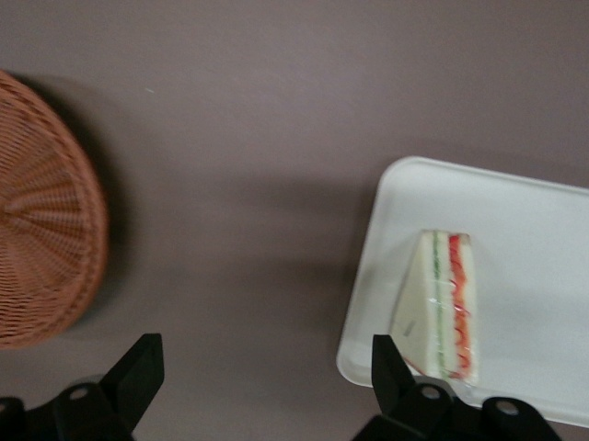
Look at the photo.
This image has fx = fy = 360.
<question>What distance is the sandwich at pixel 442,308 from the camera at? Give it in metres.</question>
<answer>0.320 metres</answer>
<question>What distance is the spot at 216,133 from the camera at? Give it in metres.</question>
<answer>0.356 metres</answer>
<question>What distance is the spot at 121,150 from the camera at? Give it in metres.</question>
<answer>0.365 metres</answer>
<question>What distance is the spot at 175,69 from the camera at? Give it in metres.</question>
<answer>0.343 metres</answer>
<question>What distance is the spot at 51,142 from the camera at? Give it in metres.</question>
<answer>0.361 metres</answer>
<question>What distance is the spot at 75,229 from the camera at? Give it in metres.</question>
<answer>0.382 metres</answer>
